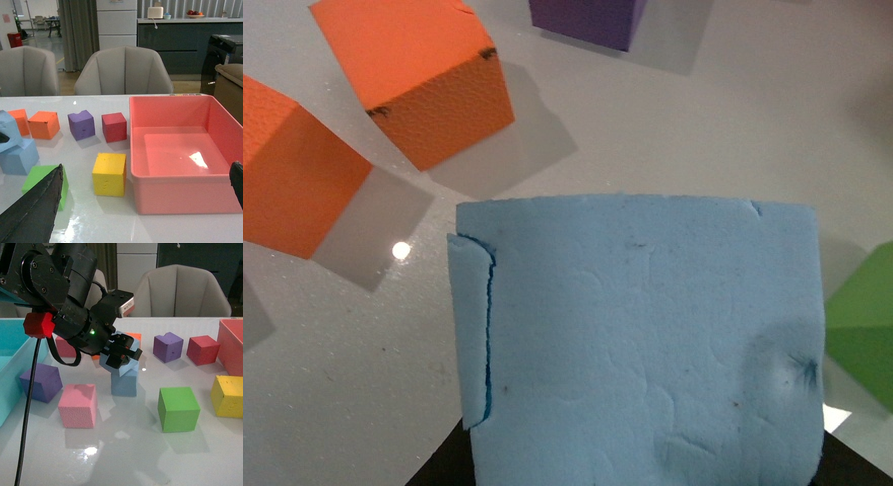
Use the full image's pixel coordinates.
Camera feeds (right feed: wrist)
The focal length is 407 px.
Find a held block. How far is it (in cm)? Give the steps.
Pixel: (649, 343)
Endpoints: (456, 340), (824, 340)
Apparent size = 824 - 456 = 368 px
Actual size ~ 5.8 cm
Depth = focal length * actual size / apparent size = 407 * 5.8 / 368 = 6.4 cm
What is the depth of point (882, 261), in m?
0.188
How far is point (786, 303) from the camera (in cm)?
6.3
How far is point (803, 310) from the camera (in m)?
0.064
